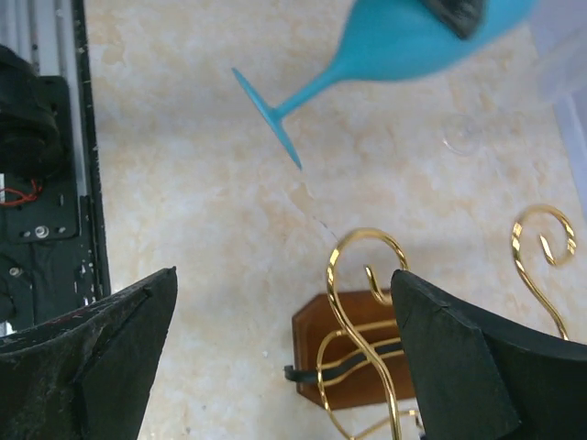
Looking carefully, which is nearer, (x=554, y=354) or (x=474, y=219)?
(x=554, y=354)

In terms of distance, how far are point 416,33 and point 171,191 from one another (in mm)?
338

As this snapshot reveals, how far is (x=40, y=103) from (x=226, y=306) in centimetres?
28.0

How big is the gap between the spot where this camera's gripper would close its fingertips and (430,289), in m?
0.058

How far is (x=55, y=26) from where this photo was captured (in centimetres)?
44.7

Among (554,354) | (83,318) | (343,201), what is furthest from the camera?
(343,201)

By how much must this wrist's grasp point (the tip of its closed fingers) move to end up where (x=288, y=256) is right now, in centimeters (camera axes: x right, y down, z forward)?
(-0.3, 2.2, 30.9)

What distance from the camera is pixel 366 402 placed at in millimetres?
437

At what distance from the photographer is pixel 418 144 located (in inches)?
20.71

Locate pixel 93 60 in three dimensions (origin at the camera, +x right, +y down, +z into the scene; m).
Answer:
(-0.254, -0.206, 0.450)

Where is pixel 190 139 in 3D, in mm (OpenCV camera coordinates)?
(-132, -106, 458)

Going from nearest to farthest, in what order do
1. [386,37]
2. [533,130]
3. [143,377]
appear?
[143,377] < [386,37] < [533,130]

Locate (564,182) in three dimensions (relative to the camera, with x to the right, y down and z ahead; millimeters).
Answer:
(435, -65, 570)

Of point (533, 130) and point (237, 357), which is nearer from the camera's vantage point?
point (237, 357)

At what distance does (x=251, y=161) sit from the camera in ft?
1.540

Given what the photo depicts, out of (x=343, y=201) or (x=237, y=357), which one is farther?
(x=343, y=201)

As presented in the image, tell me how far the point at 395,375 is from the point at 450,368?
38.9 cm

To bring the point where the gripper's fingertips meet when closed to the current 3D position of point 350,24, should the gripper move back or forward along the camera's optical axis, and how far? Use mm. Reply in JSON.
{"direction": "forward", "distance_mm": 58}

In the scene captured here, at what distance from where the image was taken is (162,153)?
44.8 cm

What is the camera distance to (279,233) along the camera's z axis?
0.461m

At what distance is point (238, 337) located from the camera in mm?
429

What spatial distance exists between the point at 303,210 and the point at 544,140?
1.392 feet

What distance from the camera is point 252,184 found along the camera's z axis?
0.465 metres

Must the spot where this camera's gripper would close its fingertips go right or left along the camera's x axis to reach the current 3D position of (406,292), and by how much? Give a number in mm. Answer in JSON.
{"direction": "right", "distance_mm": 45}

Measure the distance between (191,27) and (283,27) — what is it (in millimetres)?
129

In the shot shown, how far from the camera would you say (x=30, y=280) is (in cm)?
38.8

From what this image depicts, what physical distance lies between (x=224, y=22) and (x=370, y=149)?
270 millimetres
